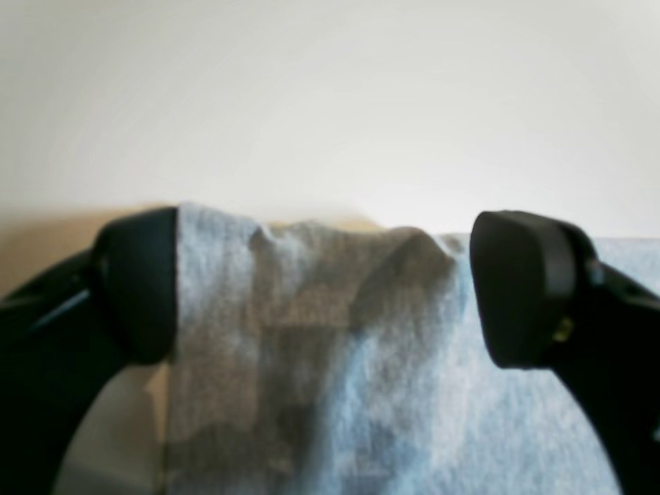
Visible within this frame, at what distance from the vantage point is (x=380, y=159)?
0.440 feet

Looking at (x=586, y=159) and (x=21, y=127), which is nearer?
(x=21, y=127)

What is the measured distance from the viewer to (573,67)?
158mm

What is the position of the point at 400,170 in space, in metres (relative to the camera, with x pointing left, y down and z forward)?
(-0.026, -0.028, 0.136)

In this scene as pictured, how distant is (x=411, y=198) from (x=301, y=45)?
2.60 inches

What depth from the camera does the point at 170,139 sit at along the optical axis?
0.389 feet

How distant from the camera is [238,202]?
0.398ft

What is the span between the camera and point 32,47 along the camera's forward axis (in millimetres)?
114

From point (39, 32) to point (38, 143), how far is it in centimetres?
3.5

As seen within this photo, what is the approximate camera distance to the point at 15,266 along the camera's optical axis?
110 millimetres

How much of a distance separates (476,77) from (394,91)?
3.6 centimetres

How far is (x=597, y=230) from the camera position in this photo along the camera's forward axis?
0.507 ft

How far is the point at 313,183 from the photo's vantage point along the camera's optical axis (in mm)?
128

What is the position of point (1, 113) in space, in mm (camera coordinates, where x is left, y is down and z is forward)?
(96, -40, 111)

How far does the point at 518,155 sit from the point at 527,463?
11.2 centimetres

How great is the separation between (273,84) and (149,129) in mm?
43

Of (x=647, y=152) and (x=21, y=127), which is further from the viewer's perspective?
(x=647, y=152)

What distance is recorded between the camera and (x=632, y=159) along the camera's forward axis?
16.3 centimetres

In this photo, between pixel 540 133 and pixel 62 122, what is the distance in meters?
0.171

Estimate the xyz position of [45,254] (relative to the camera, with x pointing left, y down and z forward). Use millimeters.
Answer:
(84, 2, 112)
